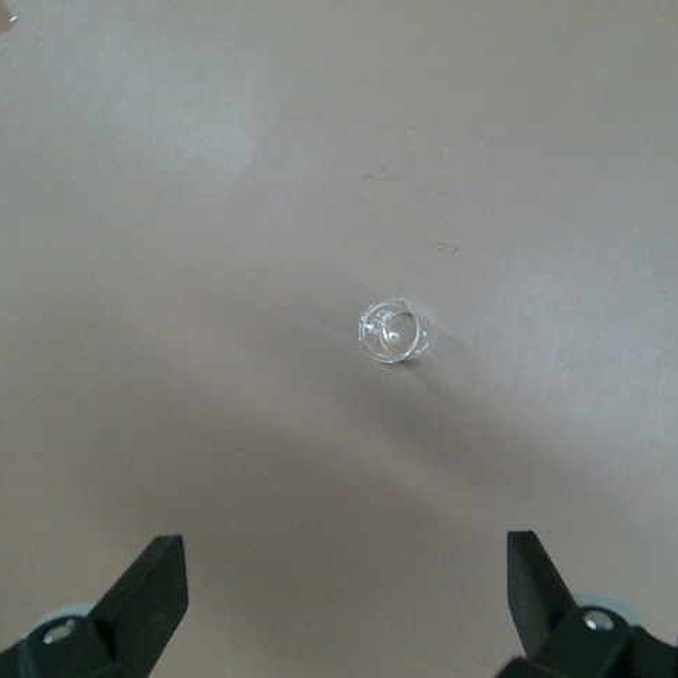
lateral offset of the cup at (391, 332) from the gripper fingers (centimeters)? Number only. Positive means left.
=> -2.0
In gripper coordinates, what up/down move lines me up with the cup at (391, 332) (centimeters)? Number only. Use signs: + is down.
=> -3.0
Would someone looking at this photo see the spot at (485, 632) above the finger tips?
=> Nope.
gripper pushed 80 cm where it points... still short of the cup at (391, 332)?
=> Nope.
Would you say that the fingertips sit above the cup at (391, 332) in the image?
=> Nope.
